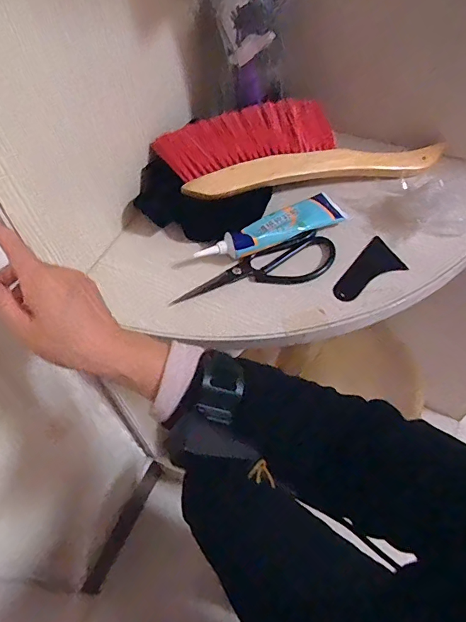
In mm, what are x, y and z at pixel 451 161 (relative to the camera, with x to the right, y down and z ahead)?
(290, -198, 559)

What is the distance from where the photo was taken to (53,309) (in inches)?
13.42

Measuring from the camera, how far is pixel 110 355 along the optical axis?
1.147 feet

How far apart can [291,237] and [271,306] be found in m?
0.09

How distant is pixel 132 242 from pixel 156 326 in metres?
0.12

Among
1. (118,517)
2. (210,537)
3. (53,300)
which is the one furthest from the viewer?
(118,517)

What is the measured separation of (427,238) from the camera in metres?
0.50

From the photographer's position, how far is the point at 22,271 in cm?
34.0

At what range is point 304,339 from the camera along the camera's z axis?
461mm

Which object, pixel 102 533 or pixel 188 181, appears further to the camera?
pixel 102 533

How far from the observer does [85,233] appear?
495 mm

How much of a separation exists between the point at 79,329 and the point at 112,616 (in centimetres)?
81.9

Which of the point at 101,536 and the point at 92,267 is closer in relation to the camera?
the point at 92,267

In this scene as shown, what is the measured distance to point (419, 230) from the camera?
497 mm

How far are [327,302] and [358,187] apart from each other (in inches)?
7.13

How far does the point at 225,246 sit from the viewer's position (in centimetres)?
48.1

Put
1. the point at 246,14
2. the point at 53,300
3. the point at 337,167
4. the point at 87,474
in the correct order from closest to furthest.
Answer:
1. the point at 53,300
2. the point at 246,14
3. the point at 337,167
4. the point at 87,474

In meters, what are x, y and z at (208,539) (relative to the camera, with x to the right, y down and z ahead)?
(-0.033, 0.295, 0.621)

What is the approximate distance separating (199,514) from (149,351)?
1.155 feet

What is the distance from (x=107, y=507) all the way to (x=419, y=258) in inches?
28.66

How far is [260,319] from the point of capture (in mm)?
461

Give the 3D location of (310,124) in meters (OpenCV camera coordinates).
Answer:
(0.097, -0.232, 0.518)

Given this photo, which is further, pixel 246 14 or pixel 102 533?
pixel 102 533
